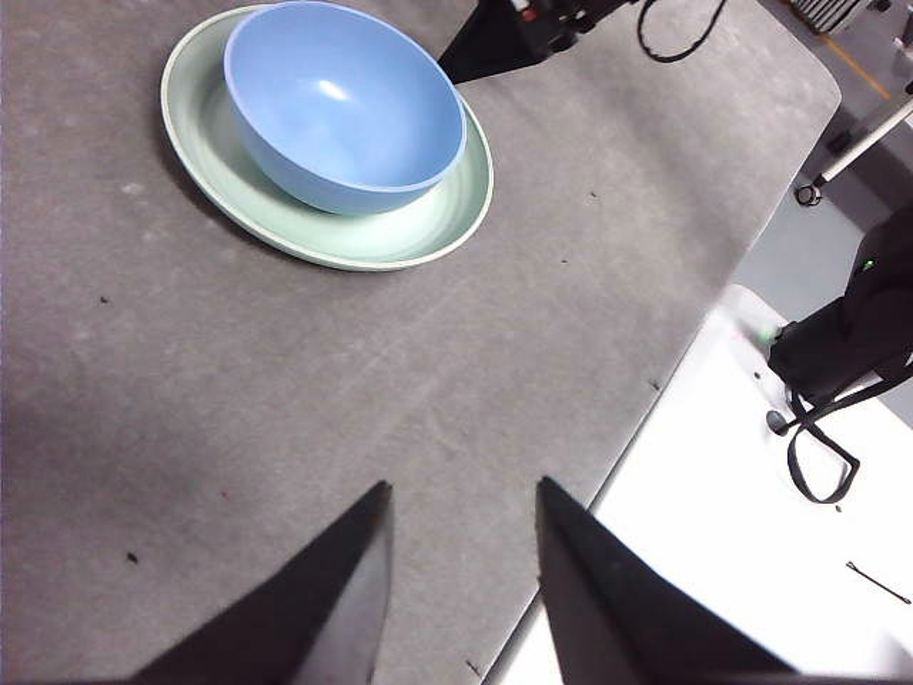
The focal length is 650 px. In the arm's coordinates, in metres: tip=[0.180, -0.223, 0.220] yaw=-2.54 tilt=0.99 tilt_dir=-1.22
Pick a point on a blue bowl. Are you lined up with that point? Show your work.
Blue bowl: pixel (345, 103)
Spot straight below the gripper: (303, 655)
Gap right in the picture ≈ -0.023 m (measured in the arm's xy plane; from this camera angle, the point appears right of the landing spot)
Gap up in the picture ≈ 0.320 m
Picture right, in the arm's axes = (cos(yaw), sin(yaw)) = (cos(-2.54), sin(-2.54)) = (-0.824, -0.566)
Picture up, in the arm's axes = (-sin(yaw), cos(yaw)) = (0.566, -0.824)
Move = gap right × picture right + gap up × picture up = -0.023 × (-0.824, -0.566) + 0.320 × (0.566, -0.824) = (0.200, -0.251) m
Goal = tip + move = (0.180, -0.223) + (0.200, -0.251) = (0.380, -0.474) m
Distance to move = √(0.200² + (-0.251)²) = 0.321 m
Lined up (within 0.02 m)? 0.321 ≥ 0.02, so no
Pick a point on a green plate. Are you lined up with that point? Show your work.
Green plate: pixel (415, 237)
Spot straight below the gripper: (303, 655)
Gap right in the picture ≈ 0.033 m
Gap up in the picture ≈ 0.235 m
Picture right, in the arm's axes = (cos(yaw), sin(yaw)) = (cos(-2.54), sin(-2.54)) = (-0.824, -0.566)
Picture up, in the arm's axes = (-sin(yaw), cos(yaw)) = (0.566, -0.824)
Move = gap right × picture right + gap up × picture up = 0.033 × (-0.824, -0.566) + 0.235 × (0.566, -0.824) = (0.106, -0.212) m
Goal = tip + move = (0.180, -0.223) + (0.106, -0.212) = (0.286, -0.435) m
Distance to move = √(0.106² + (-0.212)²) = 0.237 m
Lined up (within 0.02 m)? 0.237 ≥ 0.02, so no
